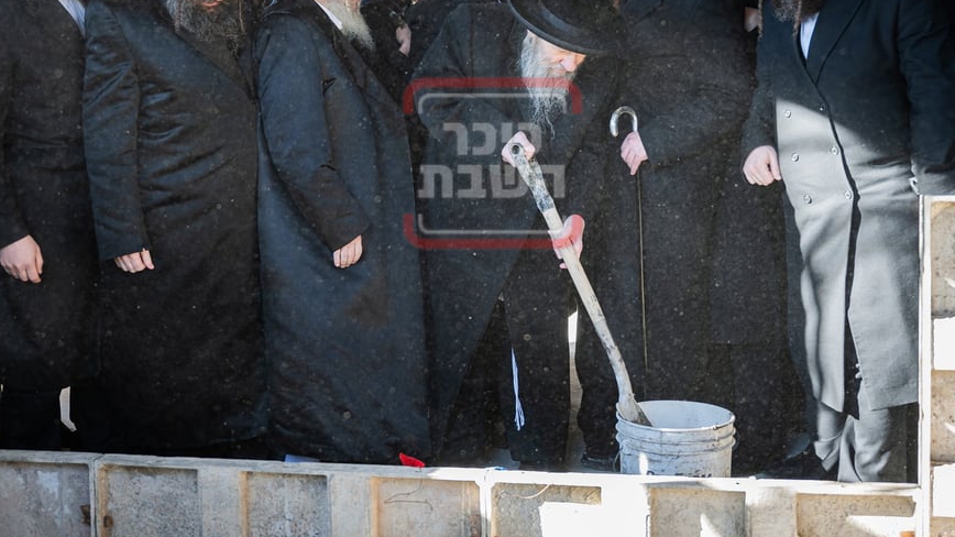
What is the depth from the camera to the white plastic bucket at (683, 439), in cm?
362.1
